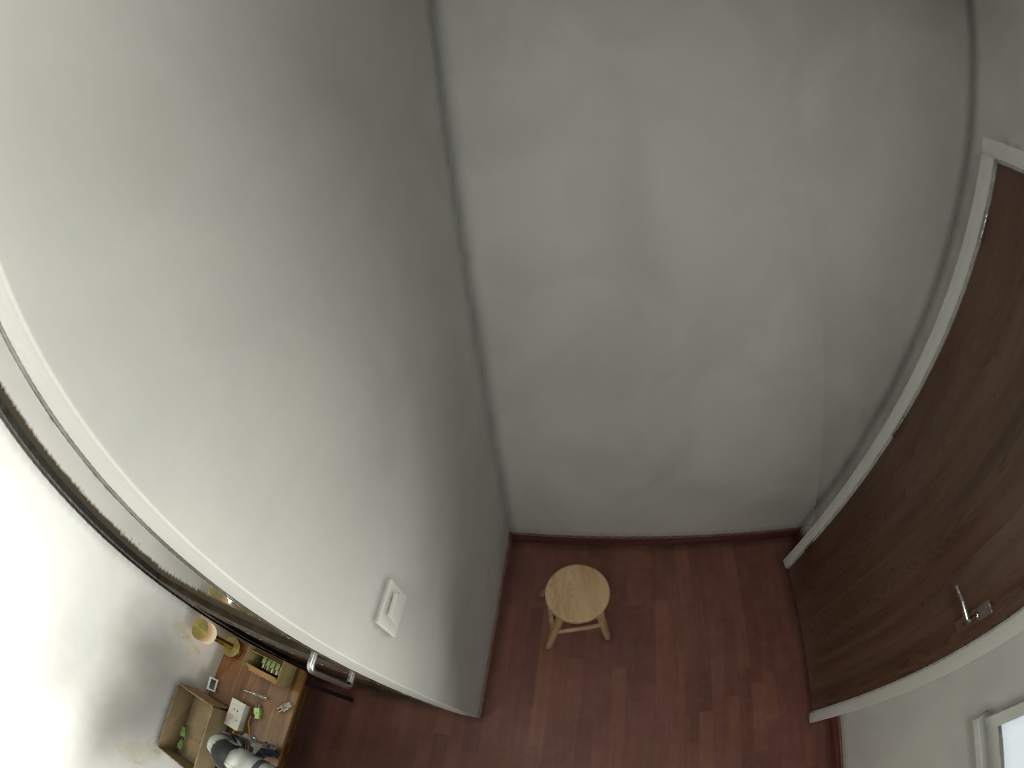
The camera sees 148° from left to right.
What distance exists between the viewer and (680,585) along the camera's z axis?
64.51 inches

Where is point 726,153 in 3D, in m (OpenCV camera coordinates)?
(0.517, -0.556, 0.749)

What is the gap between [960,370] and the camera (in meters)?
0.62

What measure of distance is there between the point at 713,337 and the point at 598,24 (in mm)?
904

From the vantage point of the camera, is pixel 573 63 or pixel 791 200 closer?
pixel 573 63

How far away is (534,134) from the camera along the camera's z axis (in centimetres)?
80.5

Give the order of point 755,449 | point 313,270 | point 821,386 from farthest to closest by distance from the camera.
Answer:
point 755,449, point 821,386, point 313,270

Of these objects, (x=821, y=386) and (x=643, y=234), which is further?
(x=821, y=386)

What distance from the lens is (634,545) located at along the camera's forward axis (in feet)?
6.06

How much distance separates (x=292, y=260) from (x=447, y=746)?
1800 mm

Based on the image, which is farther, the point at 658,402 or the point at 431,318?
the point at 658,402

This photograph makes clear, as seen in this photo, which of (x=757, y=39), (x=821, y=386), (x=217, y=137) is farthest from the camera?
(x=821, y=386)

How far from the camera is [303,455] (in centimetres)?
40.7

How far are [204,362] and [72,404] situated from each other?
5.13 inches

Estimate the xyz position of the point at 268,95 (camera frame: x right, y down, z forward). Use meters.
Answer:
(-0.252, -0.298, 0.279)

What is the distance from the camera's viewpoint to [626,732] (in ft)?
3.71

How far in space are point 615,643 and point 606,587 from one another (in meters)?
0.37

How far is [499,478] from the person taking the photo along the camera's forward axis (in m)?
1.63

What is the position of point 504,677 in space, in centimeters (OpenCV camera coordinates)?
(-3.2, 126.7, 139.1)

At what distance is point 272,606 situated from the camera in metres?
0.32

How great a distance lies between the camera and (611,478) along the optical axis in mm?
1539

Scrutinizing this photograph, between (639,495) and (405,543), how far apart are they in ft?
3.89

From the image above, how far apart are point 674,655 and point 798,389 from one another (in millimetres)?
1238
